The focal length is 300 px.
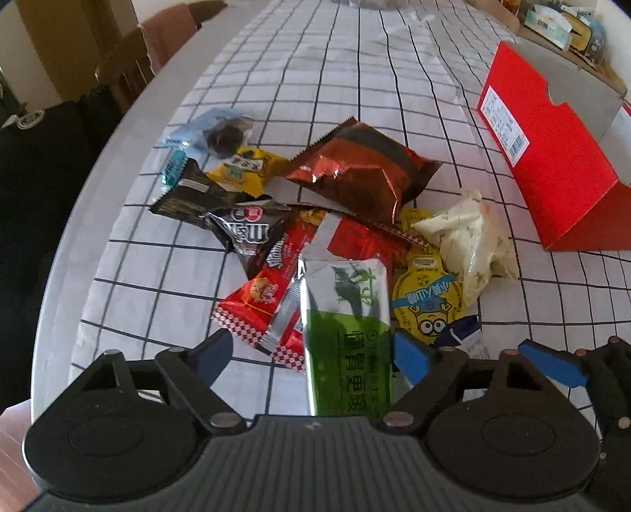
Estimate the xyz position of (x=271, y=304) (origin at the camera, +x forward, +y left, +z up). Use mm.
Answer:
(172, 25, -25)

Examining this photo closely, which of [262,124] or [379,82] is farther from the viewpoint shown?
[379,82]

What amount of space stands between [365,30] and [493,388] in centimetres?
57.5

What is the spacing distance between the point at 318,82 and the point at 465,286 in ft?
0.950

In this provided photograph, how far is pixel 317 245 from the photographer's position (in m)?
0.179

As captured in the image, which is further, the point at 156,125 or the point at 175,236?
the point at 156,125

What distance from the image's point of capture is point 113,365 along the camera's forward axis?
0.074 meters

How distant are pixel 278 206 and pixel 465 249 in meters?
0.126

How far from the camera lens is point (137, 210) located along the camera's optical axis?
237mm

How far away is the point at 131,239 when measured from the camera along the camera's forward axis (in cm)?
22.4

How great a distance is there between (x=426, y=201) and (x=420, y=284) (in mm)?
83

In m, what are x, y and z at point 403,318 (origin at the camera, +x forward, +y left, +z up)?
(0.182, -0.058, -0.036)

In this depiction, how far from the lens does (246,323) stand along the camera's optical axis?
0.176 meters

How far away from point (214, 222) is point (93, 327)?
0.451ft

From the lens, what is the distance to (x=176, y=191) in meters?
0.199

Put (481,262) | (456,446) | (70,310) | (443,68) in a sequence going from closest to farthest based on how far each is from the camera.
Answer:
(456,446), (481,262), (70,310), (443,68)

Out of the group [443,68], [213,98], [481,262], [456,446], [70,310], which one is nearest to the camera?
[456,446]

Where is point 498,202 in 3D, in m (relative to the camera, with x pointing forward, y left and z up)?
(0.235, -0.174, 0.057)

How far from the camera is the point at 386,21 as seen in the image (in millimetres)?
441

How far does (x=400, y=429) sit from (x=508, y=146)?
0.317 metres

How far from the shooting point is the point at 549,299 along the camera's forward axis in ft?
0.629

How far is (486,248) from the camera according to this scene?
171 millimetres

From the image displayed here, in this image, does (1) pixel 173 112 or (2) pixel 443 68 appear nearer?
(1) pixel 173 112
